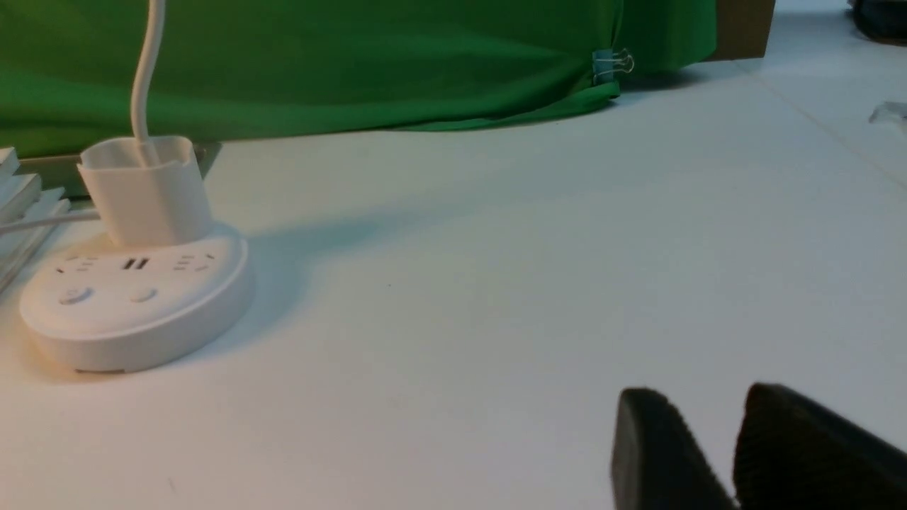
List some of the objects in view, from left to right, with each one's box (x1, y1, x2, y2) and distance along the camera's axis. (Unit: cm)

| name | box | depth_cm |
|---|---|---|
| green cloth | [0, 0, 715, 157] | 60.4 |
| gray metal part | [17, 142, 222, 201] | 59.1 |
| white power adapter | [20, 0, 254, 372] | 38.3 |
| white power strip | [20, 225, 254, 372] | 36.6 |
| brown cardboard box | [707, 0, 775, 60] | 71.5 |

